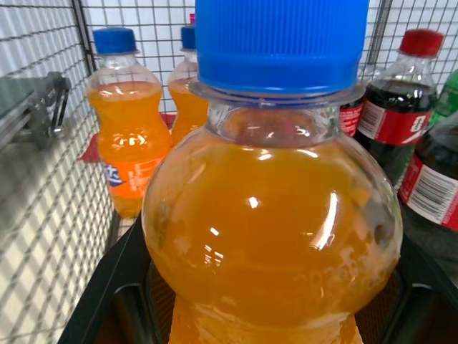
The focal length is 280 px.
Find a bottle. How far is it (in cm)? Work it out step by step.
Position in the image: (134, 141)
Opposite edges: (100, 126), (159, 114)
Size in the image = sqrt((159 - 100)**2 + (126 - 114)**2) = 60 px
True size ~ 5.0 cm
Distance = focal length * true size / size in the image = 280 * 5.0 / 60 = 23.3 cm
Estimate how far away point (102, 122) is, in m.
0.24
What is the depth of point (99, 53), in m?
0.22
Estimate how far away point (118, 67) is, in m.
0.22
